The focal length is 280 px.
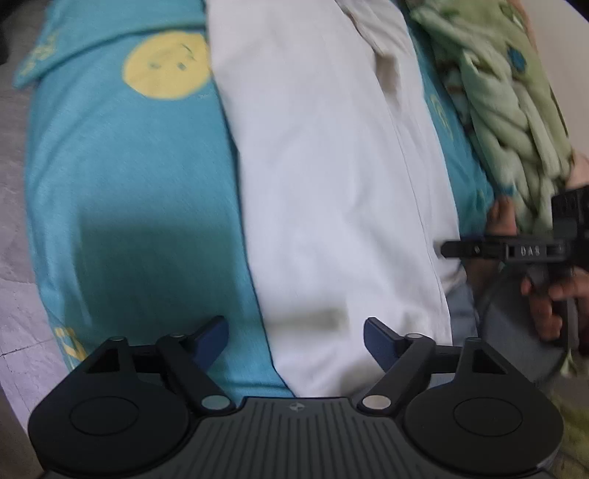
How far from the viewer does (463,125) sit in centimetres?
37.9

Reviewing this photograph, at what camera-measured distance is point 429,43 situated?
0.372 meters

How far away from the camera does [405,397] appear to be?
0.064 meters

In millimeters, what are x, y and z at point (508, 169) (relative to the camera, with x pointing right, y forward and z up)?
(336, 325, 139)

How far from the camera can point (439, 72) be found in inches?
14.73

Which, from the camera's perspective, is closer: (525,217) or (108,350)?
(108,350)

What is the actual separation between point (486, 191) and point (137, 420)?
0.495 meters

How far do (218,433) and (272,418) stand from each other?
0.013 m

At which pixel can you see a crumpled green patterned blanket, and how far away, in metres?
(497, 92), 0.276 metres

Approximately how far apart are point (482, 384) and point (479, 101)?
0.437 m

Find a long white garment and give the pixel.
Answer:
[331,166]

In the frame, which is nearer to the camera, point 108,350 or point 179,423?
point 179,423

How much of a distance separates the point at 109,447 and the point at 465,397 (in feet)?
0.277

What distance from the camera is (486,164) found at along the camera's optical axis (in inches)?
14.41

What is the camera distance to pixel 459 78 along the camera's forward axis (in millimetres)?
336

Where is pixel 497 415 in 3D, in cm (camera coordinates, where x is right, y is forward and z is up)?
(4.8, 4.4, -3.8)

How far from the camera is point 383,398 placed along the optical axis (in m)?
0.061

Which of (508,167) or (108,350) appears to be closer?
(108,350)

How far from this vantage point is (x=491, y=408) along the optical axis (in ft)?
0.155
